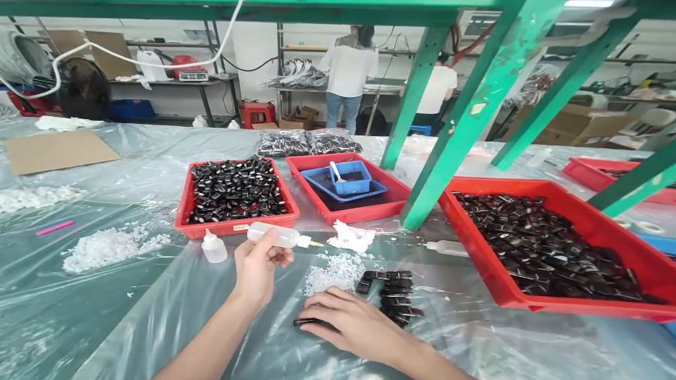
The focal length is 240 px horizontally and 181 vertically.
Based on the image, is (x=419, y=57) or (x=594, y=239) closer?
(x=594, y=239)

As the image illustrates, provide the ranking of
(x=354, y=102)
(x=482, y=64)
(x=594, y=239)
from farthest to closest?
(x=354, y=102) > (x=594, y=239) > (x=482, y=64)

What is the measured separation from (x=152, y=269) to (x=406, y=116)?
29.32 inches

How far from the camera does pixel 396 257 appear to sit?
47.6 cm

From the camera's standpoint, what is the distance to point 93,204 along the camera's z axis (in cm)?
53.6

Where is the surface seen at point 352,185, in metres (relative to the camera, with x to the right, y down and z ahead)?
(0.034, -0.009, 0.648)

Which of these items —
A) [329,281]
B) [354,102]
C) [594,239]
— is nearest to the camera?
[329,281]

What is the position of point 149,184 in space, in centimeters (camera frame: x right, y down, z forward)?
(-55.4, -2.3, 64.6)

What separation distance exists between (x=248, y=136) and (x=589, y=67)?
1.05 m

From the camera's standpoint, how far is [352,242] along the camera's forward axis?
1.576 ft

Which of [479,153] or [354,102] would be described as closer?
[479,153]

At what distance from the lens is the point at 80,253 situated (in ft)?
1.25

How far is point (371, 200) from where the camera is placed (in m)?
0.67

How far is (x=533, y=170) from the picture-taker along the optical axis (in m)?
1.04

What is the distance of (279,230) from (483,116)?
1.139 feet

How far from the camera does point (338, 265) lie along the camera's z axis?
438mm

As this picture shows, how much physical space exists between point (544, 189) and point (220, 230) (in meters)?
0.73

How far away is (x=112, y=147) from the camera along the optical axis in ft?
2.86

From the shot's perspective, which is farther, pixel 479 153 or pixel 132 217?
pixel 479 153

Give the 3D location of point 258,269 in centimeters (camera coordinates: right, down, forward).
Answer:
(-9.5, 12.7, 26.3)

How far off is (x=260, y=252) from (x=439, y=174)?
341 millimetres

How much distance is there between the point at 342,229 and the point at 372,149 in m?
0.64

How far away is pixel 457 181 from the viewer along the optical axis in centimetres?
66.1
